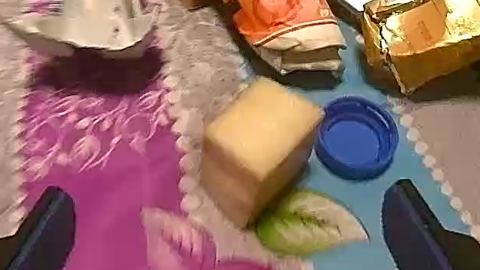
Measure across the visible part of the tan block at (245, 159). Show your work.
Actual size: about 5.6 cm
Edge pixels: (209, 196), (306, 99)
Size in the image = sqrt((306 - 209)^2 + (196 - 99)^2) = 137 px
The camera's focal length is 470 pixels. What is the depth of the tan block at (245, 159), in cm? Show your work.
Depth = focal length * actual size / size in the image = 470 * 5.6 / 137 = 19.2 cm
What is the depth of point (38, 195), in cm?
19.4
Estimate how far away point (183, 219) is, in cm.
19.1
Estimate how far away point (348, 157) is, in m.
0.218
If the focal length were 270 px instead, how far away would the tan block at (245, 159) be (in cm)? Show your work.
Depth = focal length * actual size / size in the image = 270 * 5.6 / 137 = 11.0 cm
